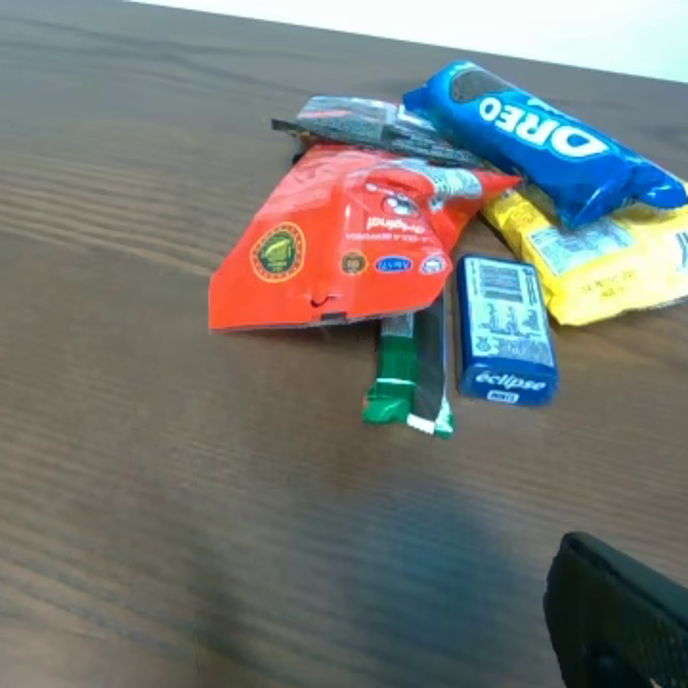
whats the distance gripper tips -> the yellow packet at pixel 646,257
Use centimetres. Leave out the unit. 28.7
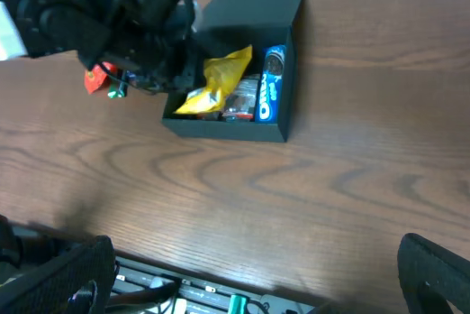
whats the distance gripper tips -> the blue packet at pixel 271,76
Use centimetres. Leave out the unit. 43.2
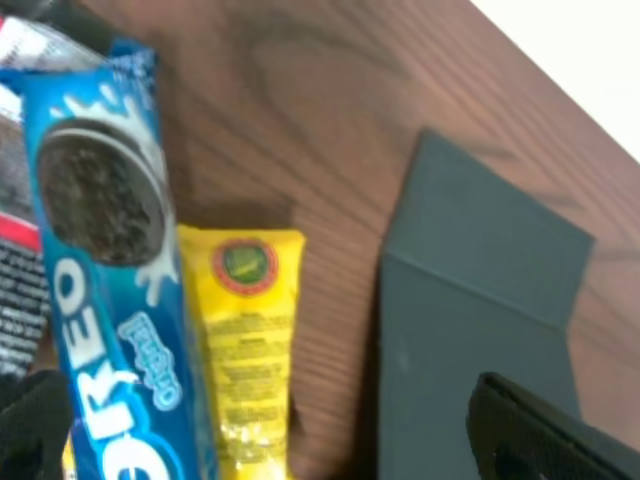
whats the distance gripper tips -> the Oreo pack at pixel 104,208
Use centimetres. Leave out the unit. 7.3
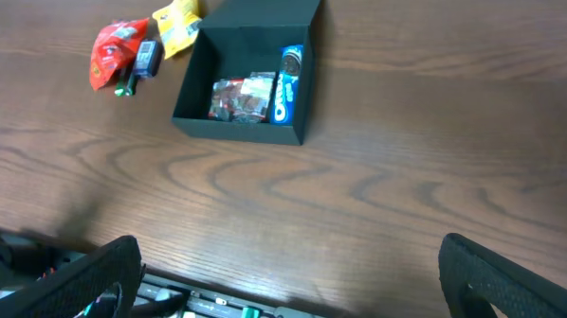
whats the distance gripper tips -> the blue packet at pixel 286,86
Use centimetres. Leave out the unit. 42.1
